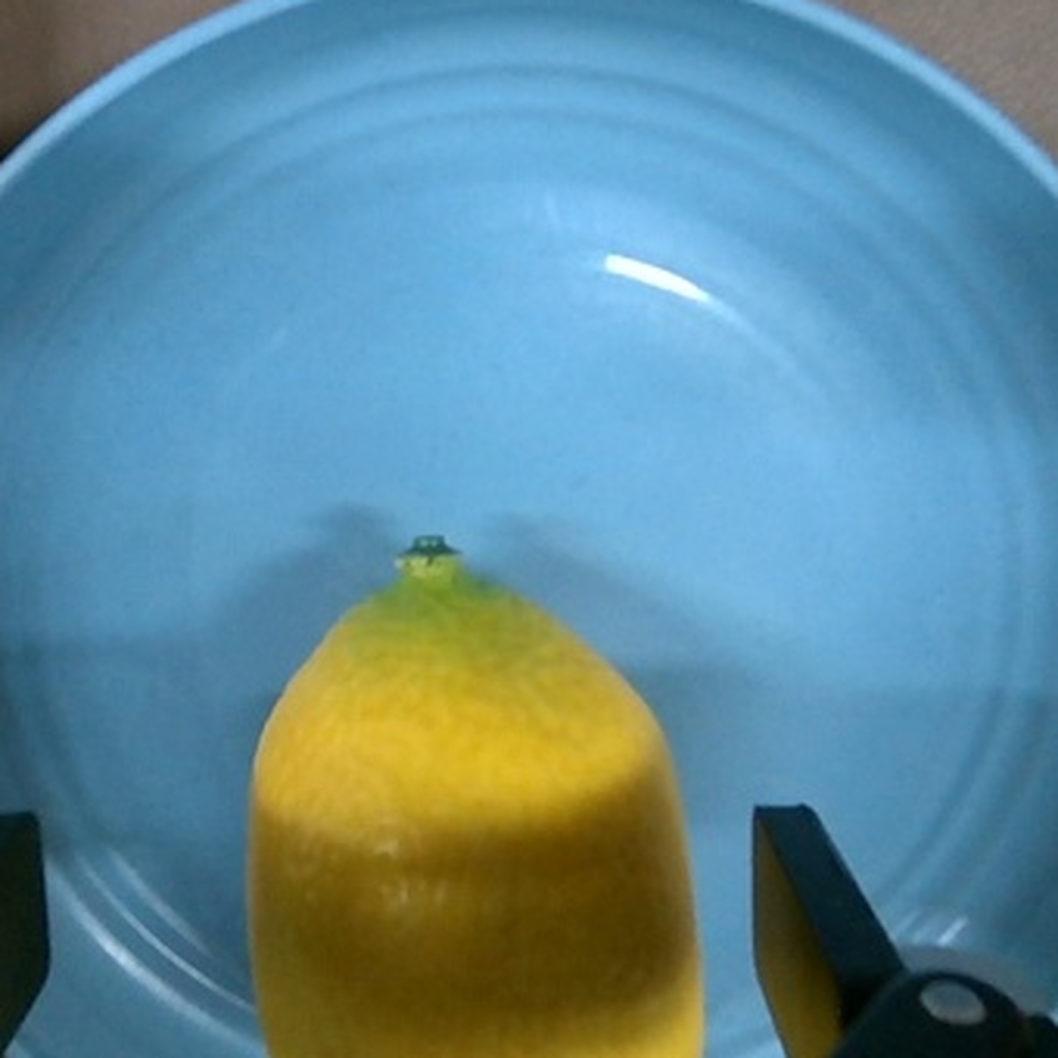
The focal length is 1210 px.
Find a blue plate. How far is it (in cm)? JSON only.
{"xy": [592, 266], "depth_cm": 17.7}
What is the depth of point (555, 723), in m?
0.15
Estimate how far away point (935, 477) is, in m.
0.18
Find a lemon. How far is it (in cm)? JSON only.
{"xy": [477, 950], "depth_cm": 13.6}
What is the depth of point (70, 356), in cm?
17.2
